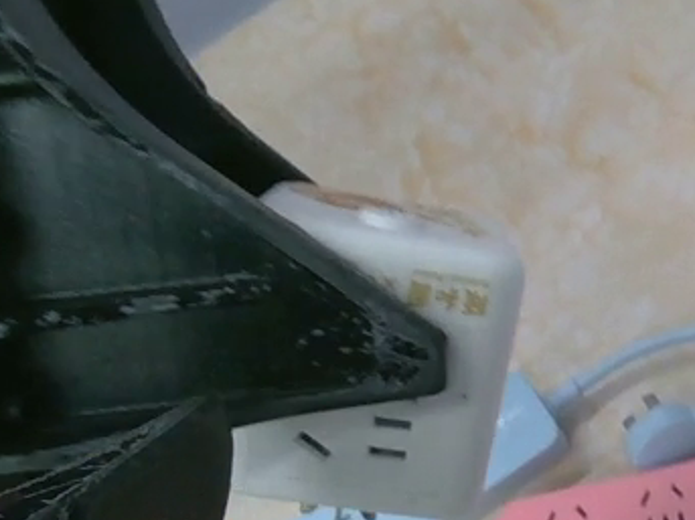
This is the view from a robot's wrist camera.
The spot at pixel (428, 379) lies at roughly 16 cm from the camera.
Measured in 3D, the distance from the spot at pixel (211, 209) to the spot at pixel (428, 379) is 5 cm.
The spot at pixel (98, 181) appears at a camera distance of 16 cm.
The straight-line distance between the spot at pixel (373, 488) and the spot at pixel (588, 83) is 39 cm.
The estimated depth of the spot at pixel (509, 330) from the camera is 17 cm.
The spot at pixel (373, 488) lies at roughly 17 cm from the camera.
